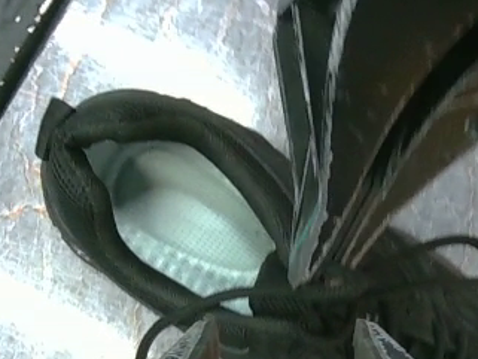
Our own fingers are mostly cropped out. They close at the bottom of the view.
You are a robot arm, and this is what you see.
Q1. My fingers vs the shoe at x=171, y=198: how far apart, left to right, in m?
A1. About 0.050 meters left, I think.

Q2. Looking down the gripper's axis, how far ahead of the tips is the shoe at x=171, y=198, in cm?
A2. That'd be 10.3 centimeters.

